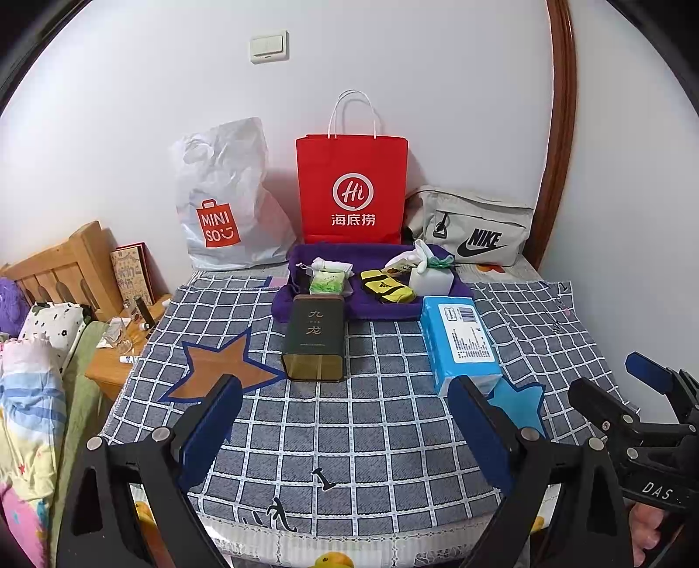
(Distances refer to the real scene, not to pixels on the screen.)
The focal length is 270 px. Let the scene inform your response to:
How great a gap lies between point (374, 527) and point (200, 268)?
0.61 m

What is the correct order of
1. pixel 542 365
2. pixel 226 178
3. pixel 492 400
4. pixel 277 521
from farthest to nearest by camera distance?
pixel 226 178, pixel 542 365, pixel 492 400, pixel 277 521

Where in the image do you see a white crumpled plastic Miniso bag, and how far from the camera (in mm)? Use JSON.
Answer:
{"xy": [223, 197], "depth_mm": 437}

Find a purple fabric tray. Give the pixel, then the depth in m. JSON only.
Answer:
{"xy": [386, 312], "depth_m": 0.442}

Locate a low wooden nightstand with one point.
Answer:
(109, 367)

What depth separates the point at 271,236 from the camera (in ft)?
1.75

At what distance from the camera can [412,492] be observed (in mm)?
244

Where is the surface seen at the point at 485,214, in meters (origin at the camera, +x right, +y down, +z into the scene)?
(0.334, -0.215, 0.554)

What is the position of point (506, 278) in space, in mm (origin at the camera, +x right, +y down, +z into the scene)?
(396, -64, 576)

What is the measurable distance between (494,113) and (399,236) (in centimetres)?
45.1

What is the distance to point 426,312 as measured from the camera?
1.341 feet

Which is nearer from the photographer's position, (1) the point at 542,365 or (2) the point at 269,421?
(2) the point at 269,421

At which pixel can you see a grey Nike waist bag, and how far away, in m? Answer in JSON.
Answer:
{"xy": [476, 227], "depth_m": 0.558}

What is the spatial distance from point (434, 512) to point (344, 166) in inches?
23.13

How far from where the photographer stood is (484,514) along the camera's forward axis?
209 mm

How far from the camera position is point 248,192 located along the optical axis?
1.460 ft

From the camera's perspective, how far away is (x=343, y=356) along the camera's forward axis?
1.094ft

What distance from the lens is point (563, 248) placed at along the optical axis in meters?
0.60

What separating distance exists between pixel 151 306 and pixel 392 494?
2.901 ft

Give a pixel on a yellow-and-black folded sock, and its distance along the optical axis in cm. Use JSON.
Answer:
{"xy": [387, 286], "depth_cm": 49.6}

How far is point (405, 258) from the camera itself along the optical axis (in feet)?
1.62

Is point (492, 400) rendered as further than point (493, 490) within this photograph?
Yes

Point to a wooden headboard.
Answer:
(66, 267)
